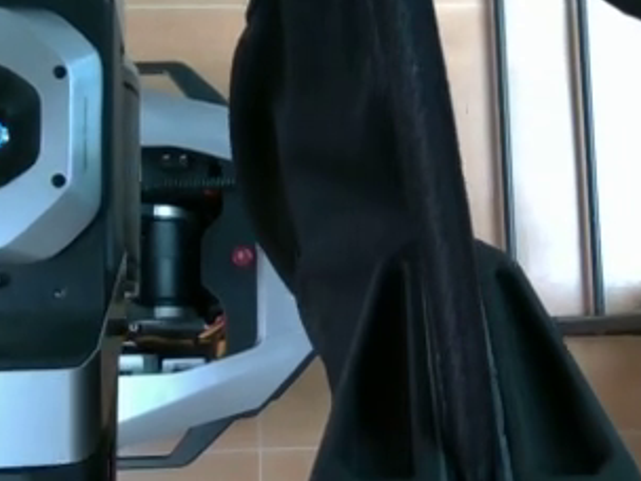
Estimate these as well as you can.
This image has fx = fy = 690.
**Question:** Depth of pixel column 167, row 254 from the viewer?
**Answer:** Measured from the camera, pixel column 167, row 254 is 106.1 cm away.

**Question:** Depth of pixel column 154, row 431 from the viewer?
**Answer:** Measured from the camera, pixel column 154, row 431 is 96.6 cm away.

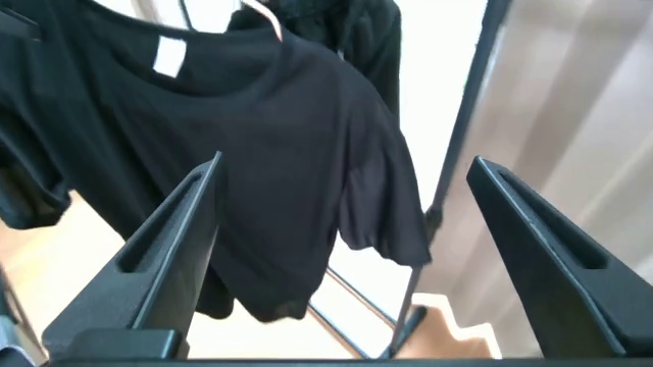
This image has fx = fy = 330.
**Question:** Depth of pixel column 491, row 99 from the viewer?
**Answer:** Measured from the camera, pixel column 491, row 99 is 64.7 cm away.

**Question:** Depth of pixel column 558, row 23 from the viewer?
**Answer:** Measured from the camera, pixel column 558, row 23 is 50.1 cm away.

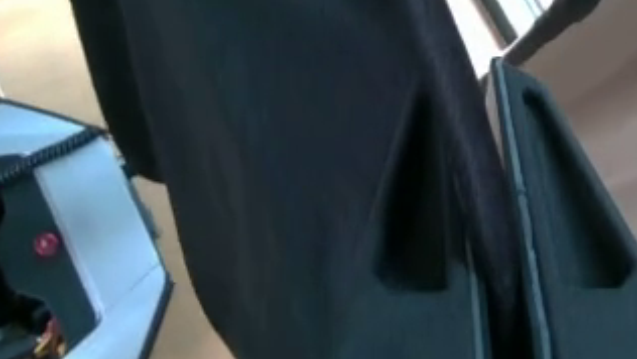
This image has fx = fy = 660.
**Question:** Depth of pixel column 53, row 251 from the viewer?
**Answer:** Measured from the camera, pixel column 53, row 251 is 100.5 cm away.

**Question:** Depth of pixel column 67, row 241 from the viewer?
**Answer:** Measured from the camera, pixel column 67, row 241 is 100.1 cm away.

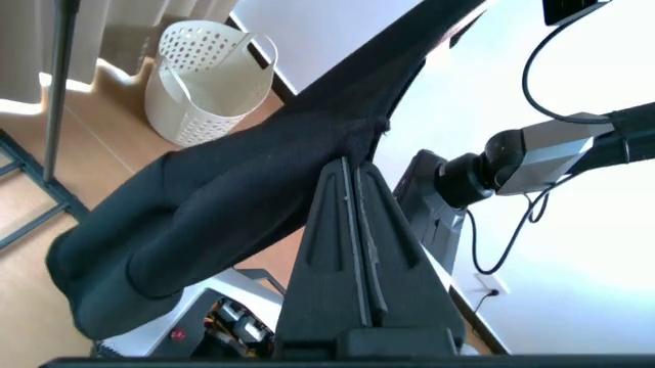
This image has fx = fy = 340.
**Question:** Depth of pixel column 512, row 342 from the viewer?
**Answer:** Measured from the camera, pixel column 512, row 342 is 207.1 cm away.

**Question:** Depth of pixel column 461, row 179 from the viewer?
**Answer:** Measured from the camera, pixel column 461, row 179 is 56.0 cm away.

